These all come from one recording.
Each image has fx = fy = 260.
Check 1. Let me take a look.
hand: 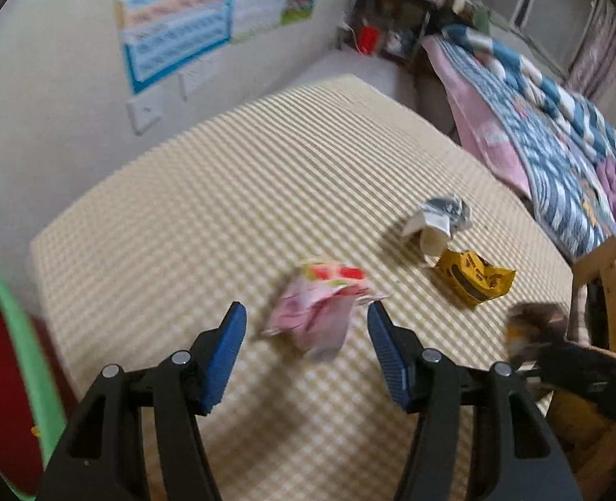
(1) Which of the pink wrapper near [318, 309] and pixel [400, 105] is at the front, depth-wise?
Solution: The pink wrapper near [318, 309]
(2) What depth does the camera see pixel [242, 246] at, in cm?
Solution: Approximately 19.8 centimetres
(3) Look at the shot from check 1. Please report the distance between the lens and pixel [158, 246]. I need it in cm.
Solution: Approximately 18.5 centimetres
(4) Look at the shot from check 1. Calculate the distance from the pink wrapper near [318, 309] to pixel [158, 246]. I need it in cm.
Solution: Approximately 13.9 centimetres
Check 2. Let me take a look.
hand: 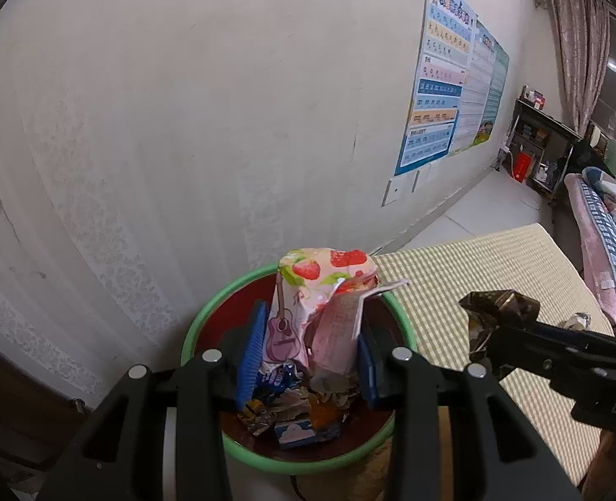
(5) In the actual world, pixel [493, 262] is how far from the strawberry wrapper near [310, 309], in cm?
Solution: Approximately 43.7 centimetres
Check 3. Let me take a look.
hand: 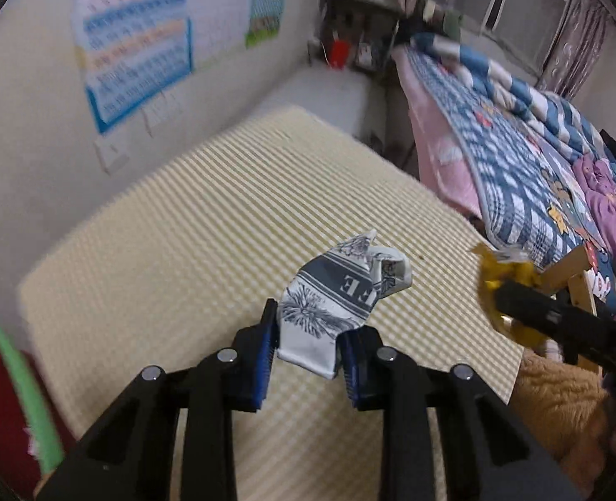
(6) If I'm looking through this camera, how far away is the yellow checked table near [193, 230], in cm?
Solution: Approximately 25.9 centimetres
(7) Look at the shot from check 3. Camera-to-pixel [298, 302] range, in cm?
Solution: Approximately 10.4 centimetres
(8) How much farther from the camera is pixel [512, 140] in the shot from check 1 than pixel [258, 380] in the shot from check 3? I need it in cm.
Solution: 26.9 centimetres
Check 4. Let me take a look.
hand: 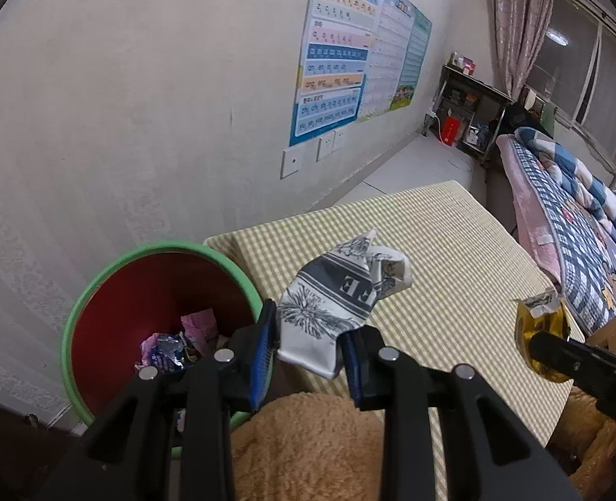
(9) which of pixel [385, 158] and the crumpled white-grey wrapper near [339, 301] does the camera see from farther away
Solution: Pixel [385, 158]
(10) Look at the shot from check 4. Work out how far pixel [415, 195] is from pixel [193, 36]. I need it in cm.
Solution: Approximately 50.7 centimetres
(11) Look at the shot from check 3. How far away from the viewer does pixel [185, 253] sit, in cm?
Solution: Approximately 24.3 centimetres
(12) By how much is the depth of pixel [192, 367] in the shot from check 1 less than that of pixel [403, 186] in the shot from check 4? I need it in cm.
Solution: 131.3 centimetres
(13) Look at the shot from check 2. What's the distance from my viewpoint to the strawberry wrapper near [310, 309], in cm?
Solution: Approximately 10.1 centimetres
